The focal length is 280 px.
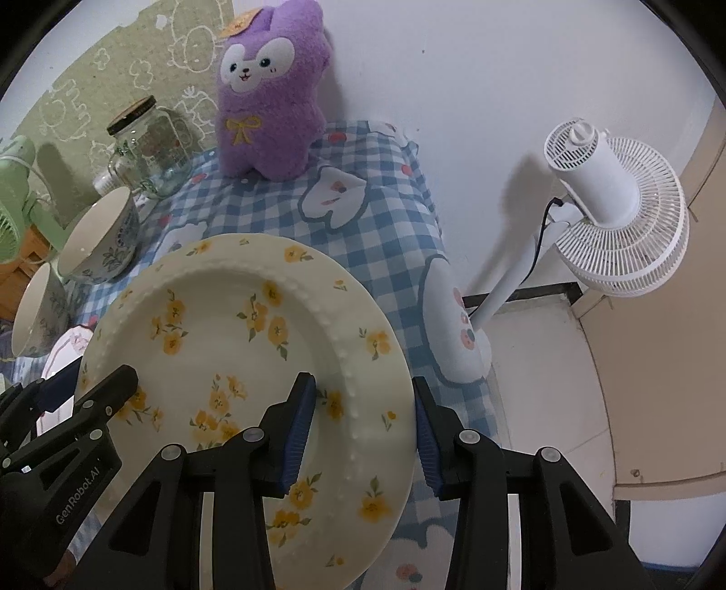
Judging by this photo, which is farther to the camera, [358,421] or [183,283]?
[183,283]

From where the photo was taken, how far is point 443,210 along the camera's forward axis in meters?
0.532

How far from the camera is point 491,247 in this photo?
0.662 m

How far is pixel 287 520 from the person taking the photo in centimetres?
9.4

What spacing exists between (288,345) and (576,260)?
444 millimetres

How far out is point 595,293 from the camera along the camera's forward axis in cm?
81.7

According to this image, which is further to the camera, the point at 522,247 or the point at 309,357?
the point at 522,247

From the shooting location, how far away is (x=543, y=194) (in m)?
0.498

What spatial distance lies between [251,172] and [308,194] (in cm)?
9.4

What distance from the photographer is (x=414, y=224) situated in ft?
0.737

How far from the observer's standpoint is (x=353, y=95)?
11.89 inches

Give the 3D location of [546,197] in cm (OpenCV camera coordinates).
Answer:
(42.9, -26.4, 50.4)

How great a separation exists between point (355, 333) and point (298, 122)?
23.5cm

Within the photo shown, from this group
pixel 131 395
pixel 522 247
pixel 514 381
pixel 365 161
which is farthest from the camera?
pixel 514 381

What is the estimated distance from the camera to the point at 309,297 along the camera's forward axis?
0.420ft

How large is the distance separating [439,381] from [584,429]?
3.601ft

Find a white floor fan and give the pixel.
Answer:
(608,204)

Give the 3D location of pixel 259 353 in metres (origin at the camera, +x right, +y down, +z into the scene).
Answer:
(-0.053, 0.022, 0.140)
